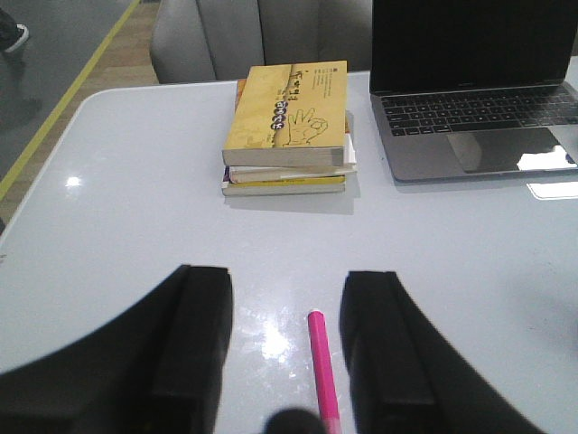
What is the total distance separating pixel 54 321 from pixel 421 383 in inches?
17.86

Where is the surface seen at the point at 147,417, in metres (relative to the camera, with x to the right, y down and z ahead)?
(-0.024, 0.037, 0.075)

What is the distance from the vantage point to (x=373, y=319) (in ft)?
0.303

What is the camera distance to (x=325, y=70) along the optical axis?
0.640 meters

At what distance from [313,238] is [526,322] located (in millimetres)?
219

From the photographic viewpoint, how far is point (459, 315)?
41.6cm

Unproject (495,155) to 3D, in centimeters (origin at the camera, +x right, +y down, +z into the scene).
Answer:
(26.1, -5.2, 56.6)

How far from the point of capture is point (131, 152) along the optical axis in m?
0.640

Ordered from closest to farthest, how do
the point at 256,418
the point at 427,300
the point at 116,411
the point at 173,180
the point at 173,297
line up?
the point at 116,411, the point at 173,297, the point at 256,418, the point at 427,300, the point at 173,180

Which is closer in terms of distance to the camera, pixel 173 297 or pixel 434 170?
pixel 173 297

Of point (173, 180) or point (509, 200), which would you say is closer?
point (509, 200)

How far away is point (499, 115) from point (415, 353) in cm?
62.8

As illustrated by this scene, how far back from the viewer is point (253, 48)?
1.014 m

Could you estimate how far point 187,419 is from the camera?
0.242 ft

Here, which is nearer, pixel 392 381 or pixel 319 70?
pixel 392 381

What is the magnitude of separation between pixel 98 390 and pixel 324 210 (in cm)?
47.0

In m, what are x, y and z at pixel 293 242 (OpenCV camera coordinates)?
(0.004, 0.051, 0.495)

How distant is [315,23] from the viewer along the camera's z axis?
980mm

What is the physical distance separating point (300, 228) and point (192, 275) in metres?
0.402

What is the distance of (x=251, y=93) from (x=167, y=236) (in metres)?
0.233

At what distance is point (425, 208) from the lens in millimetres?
520

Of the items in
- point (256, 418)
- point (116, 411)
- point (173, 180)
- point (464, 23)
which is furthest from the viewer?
point (464, 23)

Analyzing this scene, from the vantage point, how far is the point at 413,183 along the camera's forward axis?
553mm
